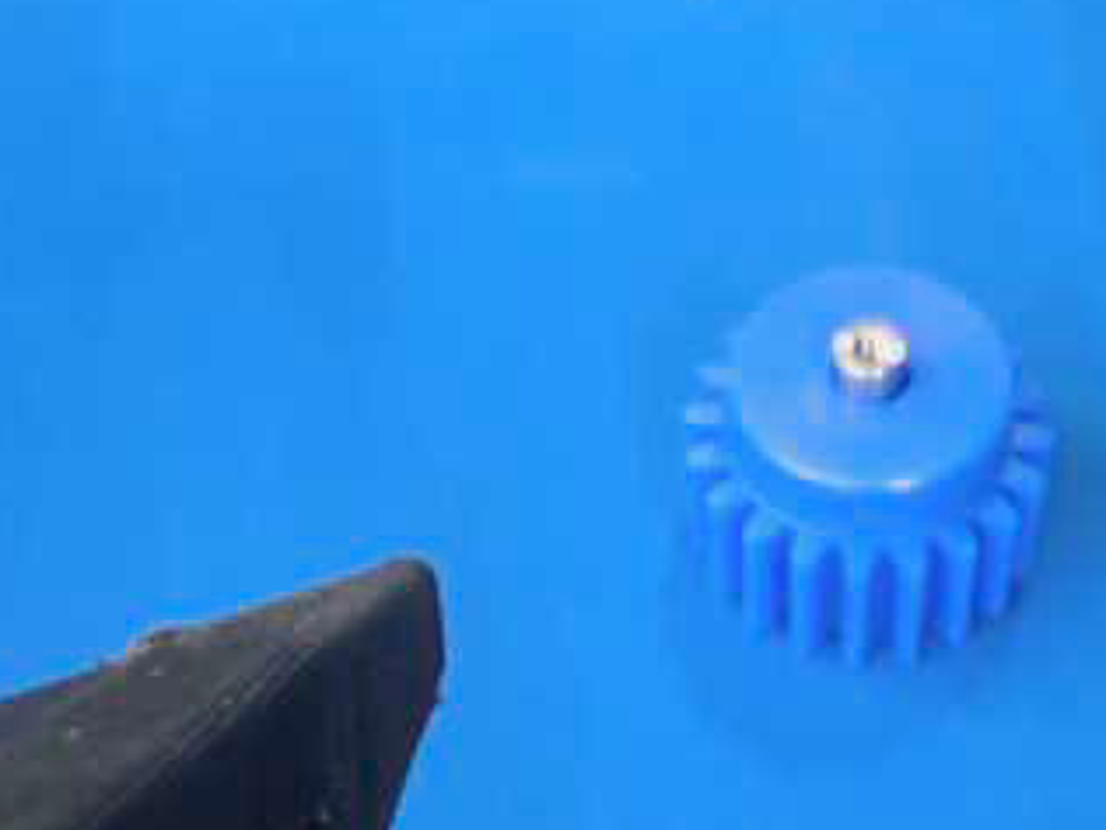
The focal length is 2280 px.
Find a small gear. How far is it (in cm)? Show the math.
Pixel: (866, 443)
Opposite edges: (871, 267), (871, 656)
Size in pixels = 656 - 267 = 389 px
True size ≈ 6.9 cm
Depth = focal length · true size / size in pixels = 2280 · 6.9 / 389 = 40.4 cm
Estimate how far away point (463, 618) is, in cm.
41.0
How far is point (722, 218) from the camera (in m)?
0.470
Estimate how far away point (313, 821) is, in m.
0.131
